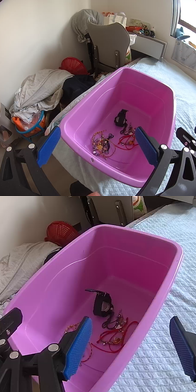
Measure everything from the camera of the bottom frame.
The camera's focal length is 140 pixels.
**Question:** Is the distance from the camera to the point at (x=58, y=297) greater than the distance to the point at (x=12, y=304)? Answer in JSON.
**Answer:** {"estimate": true}

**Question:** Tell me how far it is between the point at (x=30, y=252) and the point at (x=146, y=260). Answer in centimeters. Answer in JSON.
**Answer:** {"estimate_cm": 83.7}

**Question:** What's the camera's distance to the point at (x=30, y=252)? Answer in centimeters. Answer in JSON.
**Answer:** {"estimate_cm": 89.0}

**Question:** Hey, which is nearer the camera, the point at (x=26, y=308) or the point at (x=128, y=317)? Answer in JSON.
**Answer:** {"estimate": "point at (x=26, y=308)"}

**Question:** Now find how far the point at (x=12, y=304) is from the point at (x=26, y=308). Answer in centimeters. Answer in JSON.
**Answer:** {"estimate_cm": 3.9}

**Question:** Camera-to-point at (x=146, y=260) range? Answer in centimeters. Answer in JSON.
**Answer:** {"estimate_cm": 34.5}

